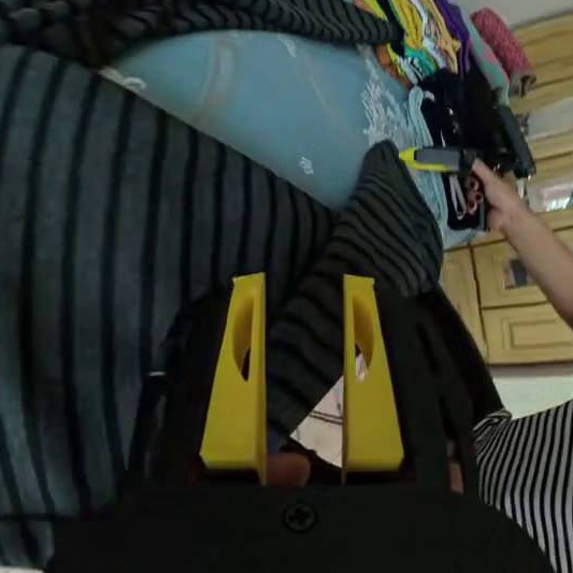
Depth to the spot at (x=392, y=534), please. 4.2 cm
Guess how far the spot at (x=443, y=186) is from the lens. 61.5 cm
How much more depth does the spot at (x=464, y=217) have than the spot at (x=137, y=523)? 56.3 cm
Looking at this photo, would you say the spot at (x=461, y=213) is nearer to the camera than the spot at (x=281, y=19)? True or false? false
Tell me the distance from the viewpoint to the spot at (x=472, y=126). 54.7 cm
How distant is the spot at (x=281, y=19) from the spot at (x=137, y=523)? 53.3 cm
